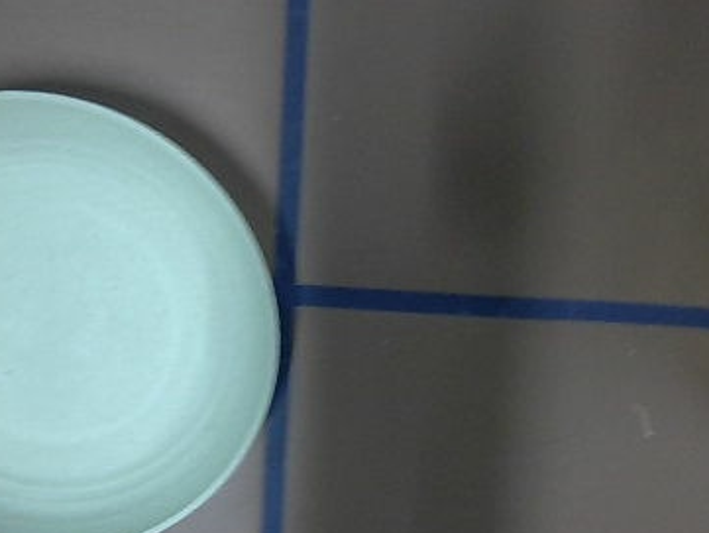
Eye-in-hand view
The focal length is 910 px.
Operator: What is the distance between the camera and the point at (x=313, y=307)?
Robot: Depth: 41.6cm.
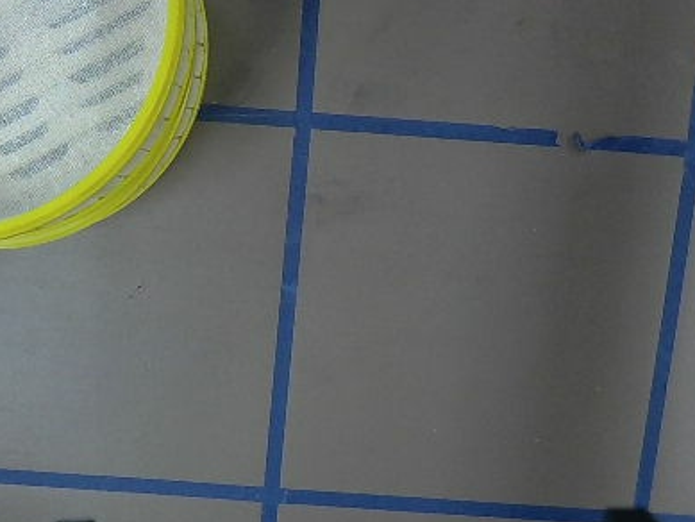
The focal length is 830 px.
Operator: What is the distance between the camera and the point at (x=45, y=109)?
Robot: Depth: 39.1cm.
